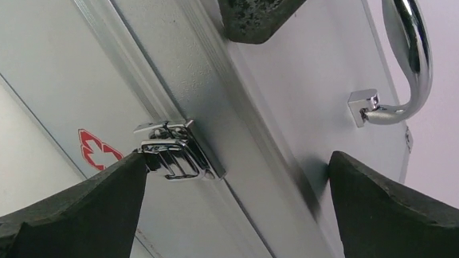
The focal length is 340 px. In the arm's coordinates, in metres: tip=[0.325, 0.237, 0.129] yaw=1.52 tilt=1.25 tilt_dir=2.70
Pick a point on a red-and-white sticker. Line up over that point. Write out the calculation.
Red-and-white sticker: at (99, 150)
Going straight down, the gripper lands at: (236, 159)
Error right in the image ≈ -0.027 m
Error up in the image ≈ 0.007 m
Image right, in the arm's axes = (cos(yaw), sin(yaw)) = (cos(1.52), sin(1.52)) = (0.051, 0.999)
Image up, in the arm's axes = (-sin(yaw), cos(yaw)) = (-0.999, 0.051)
Move = error right * image right + error up * image up = -0.027 * (0.051, 0.999) + 0.007 * (-0.999, 0.051) = (-0.008, -0.027) m
New position = tip + move = (0.325, 0.237) + (-0.008, -0.027) = (0.317, 0.210) m
Length of the move = sqrt((-0.008)^2 + (-0.027)^2) = 0.028 m
Lined up already (within 0.02 m)? 0.028 >= 0.02, so no
